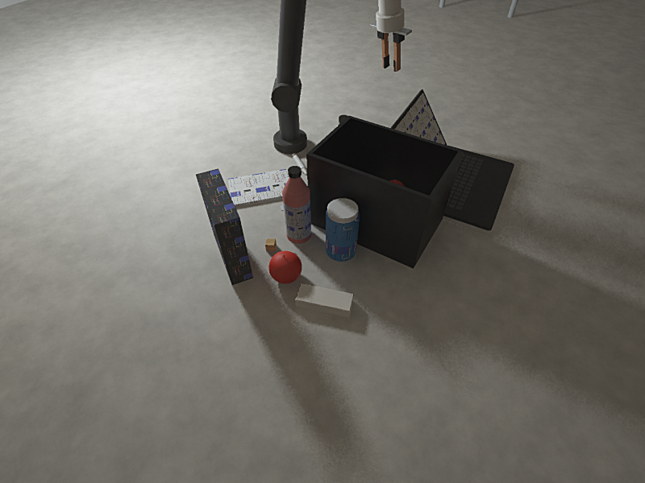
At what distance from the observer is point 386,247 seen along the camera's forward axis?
0.941 metres

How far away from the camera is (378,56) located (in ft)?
5.821

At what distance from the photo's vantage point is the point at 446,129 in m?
1.359

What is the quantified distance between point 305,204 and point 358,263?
196 mm

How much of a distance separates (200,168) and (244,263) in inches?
19.00

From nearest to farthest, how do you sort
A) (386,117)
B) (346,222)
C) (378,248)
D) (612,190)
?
1. (346,222)
2. (378,248)
3. (612,190)
4. (386,117)

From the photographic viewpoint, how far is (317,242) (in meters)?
0.997

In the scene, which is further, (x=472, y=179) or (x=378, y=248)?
(x=472, y=179)

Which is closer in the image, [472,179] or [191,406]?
[191,406]

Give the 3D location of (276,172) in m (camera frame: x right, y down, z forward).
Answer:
(-0.138, -0.209, 1.178)

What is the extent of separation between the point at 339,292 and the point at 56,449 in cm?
58.4

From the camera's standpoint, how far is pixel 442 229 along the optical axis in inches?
40.49

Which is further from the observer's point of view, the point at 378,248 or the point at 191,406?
the point at 378,248

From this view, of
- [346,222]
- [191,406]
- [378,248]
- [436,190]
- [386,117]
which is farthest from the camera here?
[386,117]

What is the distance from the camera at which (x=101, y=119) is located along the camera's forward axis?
1.410 meters

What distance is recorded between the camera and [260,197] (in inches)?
43.32

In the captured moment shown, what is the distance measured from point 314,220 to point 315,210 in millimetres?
39

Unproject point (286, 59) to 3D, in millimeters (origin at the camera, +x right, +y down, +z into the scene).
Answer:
(-98, -496, 1057)

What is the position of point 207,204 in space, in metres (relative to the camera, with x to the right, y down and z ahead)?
(-0.237, -0.077, 0.801)

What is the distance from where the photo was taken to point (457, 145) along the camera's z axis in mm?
1291

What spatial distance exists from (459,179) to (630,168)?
0.551m

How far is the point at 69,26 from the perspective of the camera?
204.3 centimetres

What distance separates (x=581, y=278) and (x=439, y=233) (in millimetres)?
340
